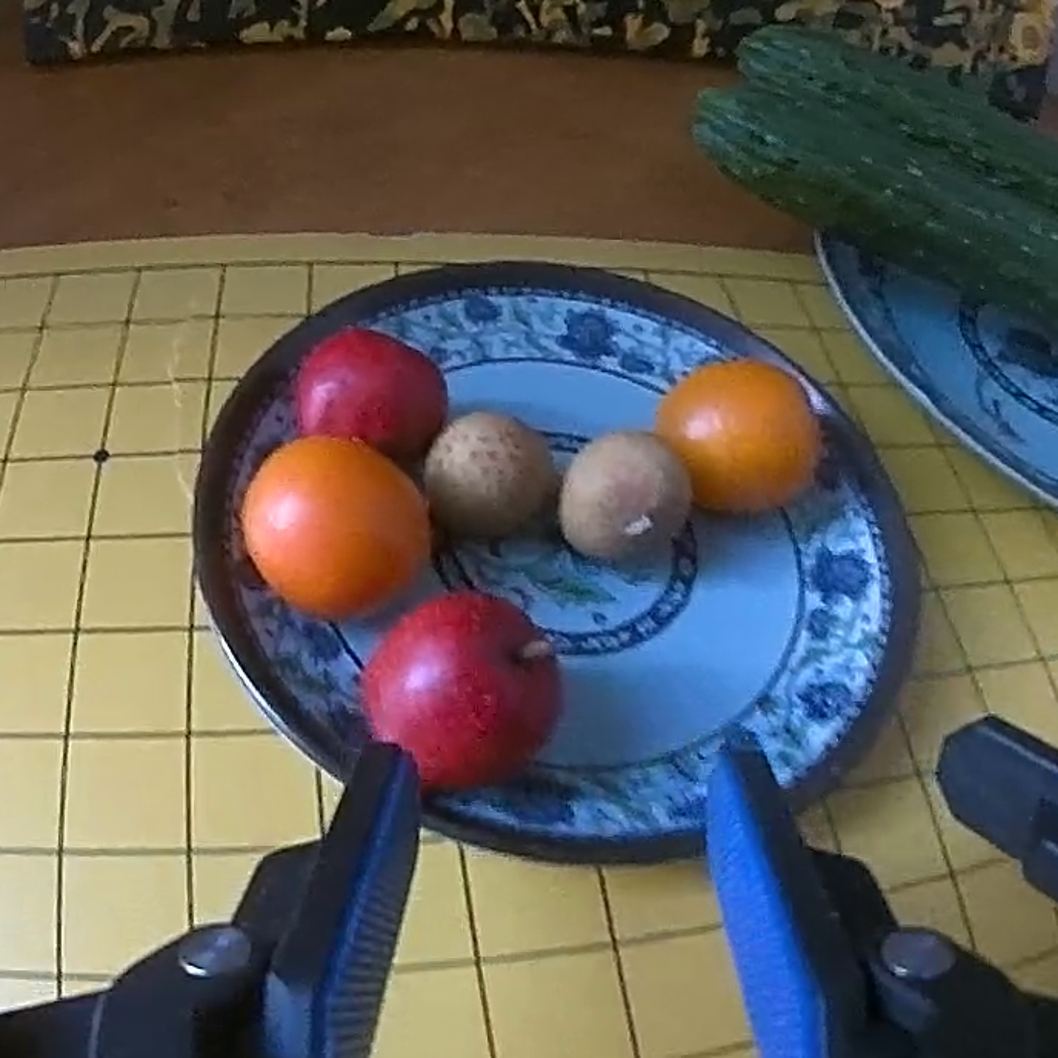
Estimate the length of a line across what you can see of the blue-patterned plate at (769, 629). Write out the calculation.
Real size ~ 14.5 cm
Edges: (231, 396), (879, 720)
Size in pixels = sqrt((879 - 231)**2 + (720 - 396)**2) = 724 px
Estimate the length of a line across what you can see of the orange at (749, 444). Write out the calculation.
Real size ~ 3.3 cm
Edges: (703, 366), (783, 503)
Size in pixels = sqrt((783 - 703)**2 + (503 - 366)**2) = 159 px
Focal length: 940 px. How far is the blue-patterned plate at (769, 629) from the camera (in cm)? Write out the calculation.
Depth = focal length * real size / size in pixels = 940 * 14.5 / 724 = 18.8 cm
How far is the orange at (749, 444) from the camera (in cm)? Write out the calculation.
Depth = focal length * real size / size in pixels = 940 * 3.3 / 159 = 19.5 cm
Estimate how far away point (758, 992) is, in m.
0.09
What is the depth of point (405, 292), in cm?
21.9
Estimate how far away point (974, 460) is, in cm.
24.3
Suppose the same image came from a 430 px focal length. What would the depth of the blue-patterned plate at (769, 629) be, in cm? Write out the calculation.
Depth = focal length * real size / size in pixels = 430 * 14.5 / 724 = 8.6 cm
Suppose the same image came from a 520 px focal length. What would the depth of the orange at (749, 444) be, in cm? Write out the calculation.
Depth = focal length * real size / size in pixels = 520 * 3.3 / 159 = 10.8 cm
